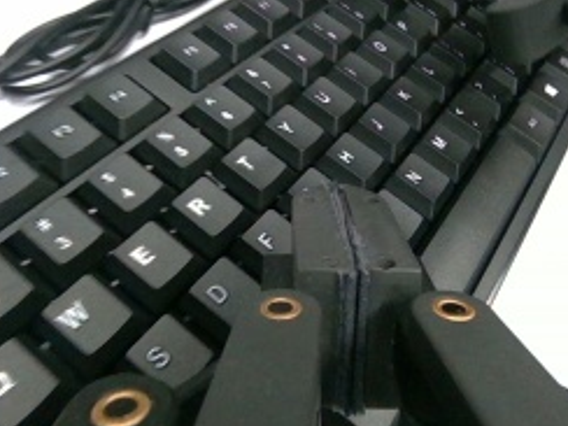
Query: Compute the depth of point (355, 268) in camera coordinates. Answer in a sentence.
Result: Point (355, 268) appears at a camera distance of 2.9 inches.
Query: Between point (355, 268) and point (308, 233), what's the distance? Answer in a sentence.
Result: The actual distance between point (355, 268) and point (308, 233) is close to 0.5 inches.
Query: How far are point (152, 371) and point (261, 19) from each other? Answer in a sentence.
Result: distance from point (152, 371) to point (261, 19) is roughly 4.8 inches
Query: What is the distance between point (485, 105) and point (64, 24), measured point to point? Answer in a sentence.
Result: The distance separating point (485, 105) and point (64, 24) is roughly 5.8 inches.
